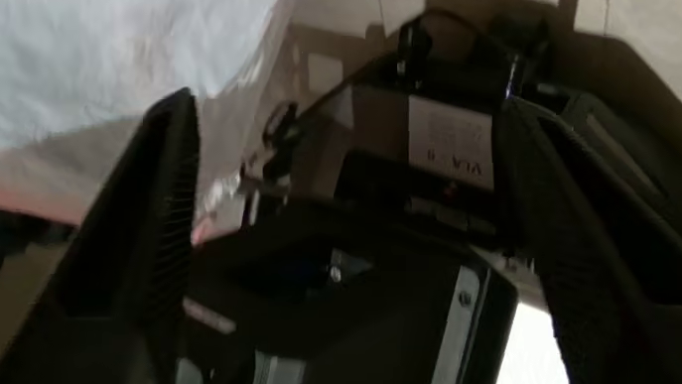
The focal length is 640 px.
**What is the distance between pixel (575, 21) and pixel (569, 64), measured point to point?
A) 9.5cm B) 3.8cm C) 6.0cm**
C

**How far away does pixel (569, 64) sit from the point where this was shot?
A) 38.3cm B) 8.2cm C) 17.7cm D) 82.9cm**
D

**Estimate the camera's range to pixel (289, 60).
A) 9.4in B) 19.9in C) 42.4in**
C

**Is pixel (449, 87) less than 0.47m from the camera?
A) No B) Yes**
A

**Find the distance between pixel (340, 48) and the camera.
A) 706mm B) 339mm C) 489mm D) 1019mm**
D

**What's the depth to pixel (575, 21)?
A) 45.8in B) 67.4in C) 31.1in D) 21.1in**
C

